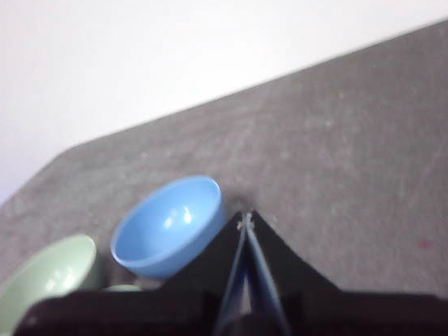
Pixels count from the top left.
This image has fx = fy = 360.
How far does the green bowl at column 43, row 285 sit to either side of the jaws? Answer: Left by 10.1 inches.
Distance and direction, both horizontal and vertical, from the gripper's aim to the blue bowl at column 167, row 228? Answer: Left by 3.9 inches and down by 7.4 inches.
Along the approach vector, what's the offset from the TCP to the green bowl at column 43, row 285? Answer: About 10.0 inches.
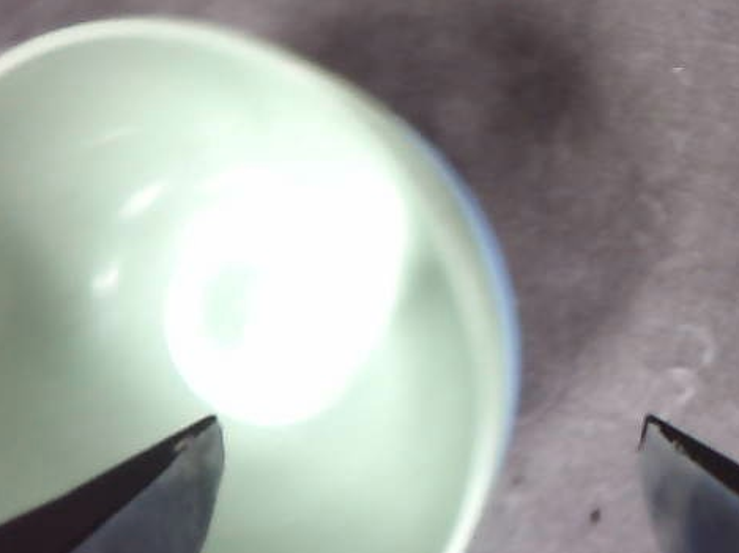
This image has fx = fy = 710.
How far does the top bowl at column 202, row 331 sit to either side of the jaws? Answer: Left by 2.7 inches.
Along the approach vector, what's the offset from the TCP to the top bowl at column 202, row 331? Answer: About 3.2 inches.
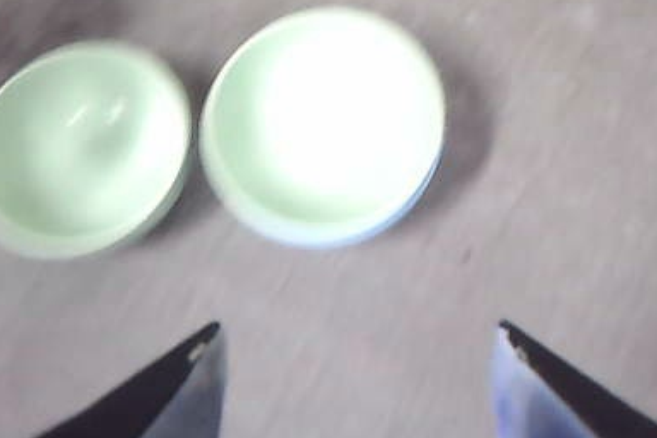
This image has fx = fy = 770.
How far does the lone bowl at column 76, row 147 sit to either side of the jaws? Answer: Left by 7.5 inches.
Along the approach vector, what's the offset from the TCP to the nested green bowl at column 322, row 124? Answer: About 14.5 inches.
